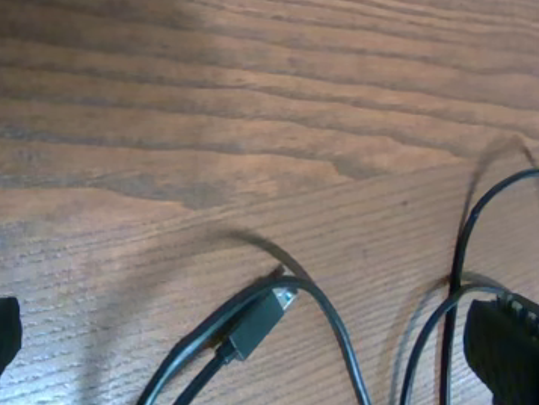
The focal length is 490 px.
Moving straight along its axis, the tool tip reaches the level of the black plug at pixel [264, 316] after 76 millimetres.
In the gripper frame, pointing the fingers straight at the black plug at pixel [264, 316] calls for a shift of 8 millimetres to the right and 75 millimetres down.
